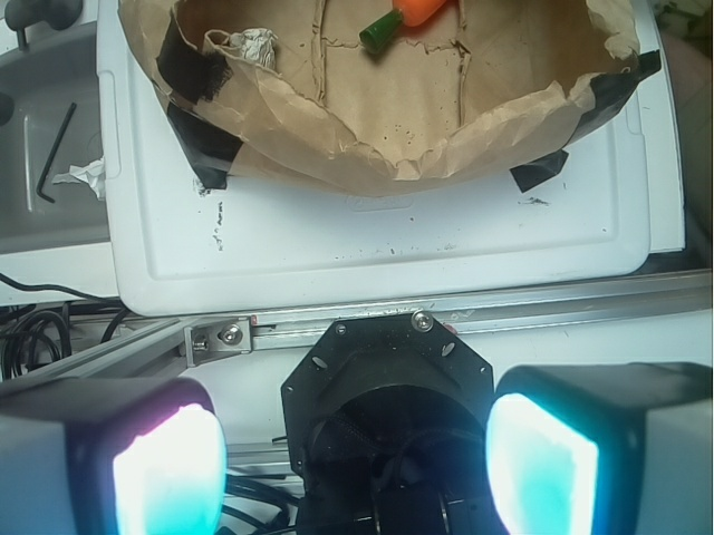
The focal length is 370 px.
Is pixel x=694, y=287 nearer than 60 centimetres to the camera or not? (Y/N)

Y

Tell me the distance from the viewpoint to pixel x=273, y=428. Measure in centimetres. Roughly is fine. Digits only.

31

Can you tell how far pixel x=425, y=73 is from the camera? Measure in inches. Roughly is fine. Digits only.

11

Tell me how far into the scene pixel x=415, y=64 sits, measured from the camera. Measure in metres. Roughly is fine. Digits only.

0.28

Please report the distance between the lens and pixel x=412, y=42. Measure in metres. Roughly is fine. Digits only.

0.29

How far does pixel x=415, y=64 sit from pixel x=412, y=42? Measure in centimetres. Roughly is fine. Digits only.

2

